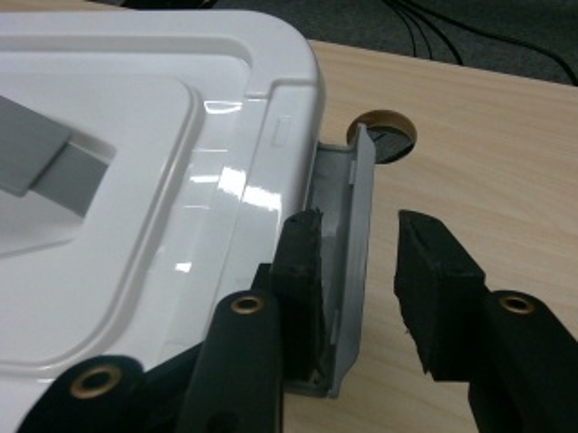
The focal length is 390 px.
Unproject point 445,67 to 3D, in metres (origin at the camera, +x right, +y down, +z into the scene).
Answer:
(0.121, -0.115, 0.292)

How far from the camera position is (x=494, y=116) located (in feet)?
0.861

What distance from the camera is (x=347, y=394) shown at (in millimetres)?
199

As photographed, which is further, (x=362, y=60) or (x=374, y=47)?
(x=374, y=47)

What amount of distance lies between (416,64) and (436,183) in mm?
112

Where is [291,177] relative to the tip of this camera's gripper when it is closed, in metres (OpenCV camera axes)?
(-0.018, -0.022, 0.021)

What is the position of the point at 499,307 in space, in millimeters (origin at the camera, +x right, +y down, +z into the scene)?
(38, 16, 67)

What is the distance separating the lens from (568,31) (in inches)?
43.84

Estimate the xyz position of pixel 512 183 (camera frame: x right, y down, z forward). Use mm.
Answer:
(142, -21, 236)

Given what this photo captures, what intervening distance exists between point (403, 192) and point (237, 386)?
0.703 ft

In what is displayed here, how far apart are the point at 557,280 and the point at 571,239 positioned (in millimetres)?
29

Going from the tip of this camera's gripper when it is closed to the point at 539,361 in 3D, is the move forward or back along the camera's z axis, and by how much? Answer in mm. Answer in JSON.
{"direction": "back", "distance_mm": 57}

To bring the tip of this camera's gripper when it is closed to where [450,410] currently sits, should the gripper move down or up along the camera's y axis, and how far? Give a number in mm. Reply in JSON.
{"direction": "down", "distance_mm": 87}

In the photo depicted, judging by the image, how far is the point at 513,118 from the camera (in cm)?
25.9

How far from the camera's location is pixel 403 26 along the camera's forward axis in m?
1.252

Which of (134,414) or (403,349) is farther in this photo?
(403,349)

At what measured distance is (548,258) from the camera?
20.9 centimetres

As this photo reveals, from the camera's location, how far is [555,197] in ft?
0.741

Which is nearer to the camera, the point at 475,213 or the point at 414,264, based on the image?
the point at 414,264

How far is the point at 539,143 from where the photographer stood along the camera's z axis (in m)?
0.246

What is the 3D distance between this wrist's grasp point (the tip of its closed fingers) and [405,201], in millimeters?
146

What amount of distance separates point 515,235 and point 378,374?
114mm

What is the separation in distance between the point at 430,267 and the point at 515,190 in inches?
7.72

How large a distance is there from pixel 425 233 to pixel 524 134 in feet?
0.710

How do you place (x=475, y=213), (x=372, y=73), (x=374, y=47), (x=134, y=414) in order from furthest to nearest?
1. (x=374, y=47)
2. (x=372, y=73)
3. (x=475, y=213)
4. (x=134, y=414)

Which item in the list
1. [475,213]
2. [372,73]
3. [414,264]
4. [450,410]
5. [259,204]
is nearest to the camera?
[414,264]

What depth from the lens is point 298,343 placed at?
77 mm
